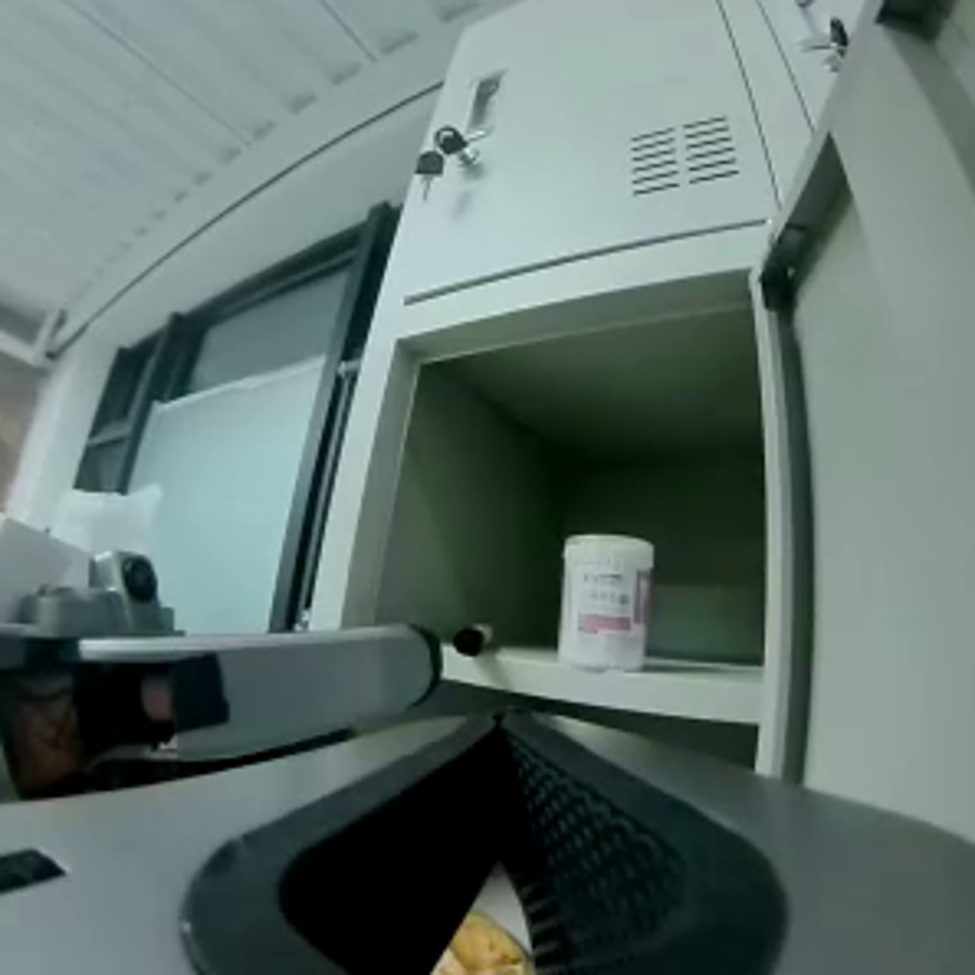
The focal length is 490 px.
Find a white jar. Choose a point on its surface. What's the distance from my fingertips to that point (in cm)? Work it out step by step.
Where the fingertips would meet: at (474, 697), depth ≈ 10.7 cm
White jar: at (605, 595), depth ≈ 27.9 cm
Forward = object depth - fingertip depth = 27.9 - 10.7 = 17.2 cm
Right of the fingertips ≈ 6.5 cm
Down from the fingertips ≈ 2.3 cm
Distance = sqrt(forward^2 + right^2 + down^2) = sqrt(17.2^2 + 6.5^2 + 2.3^2) = 18.5 cm
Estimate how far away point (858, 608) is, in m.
0.144
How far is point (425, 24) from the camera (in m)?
1.337
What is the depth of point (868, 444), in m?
0.144
